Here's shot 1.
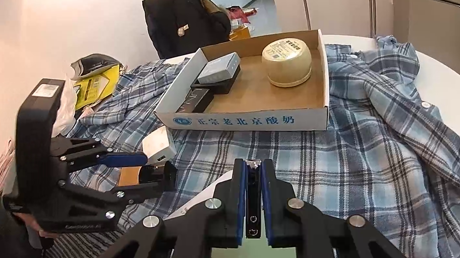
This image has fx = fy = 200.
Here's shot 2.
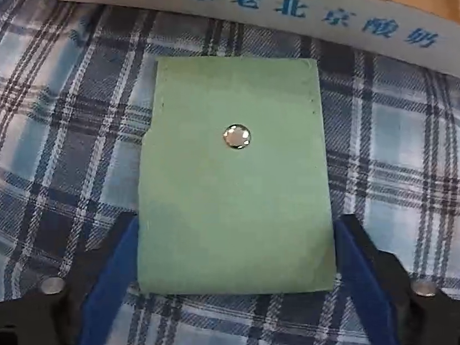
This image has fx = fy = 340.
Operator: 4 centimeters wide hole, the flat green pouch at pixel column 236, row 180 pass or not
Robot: nope
